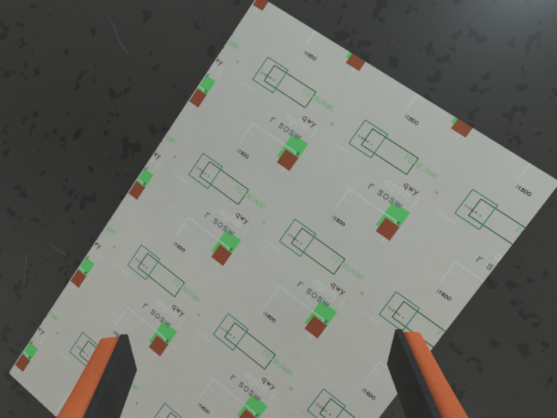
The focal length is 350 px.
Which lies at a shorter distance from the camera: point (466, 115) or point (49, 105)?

point (466, 115)

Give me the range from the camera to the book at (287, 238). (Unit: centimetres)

15.4 centimeters

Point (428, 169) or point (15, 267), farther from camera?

point (15, 267)

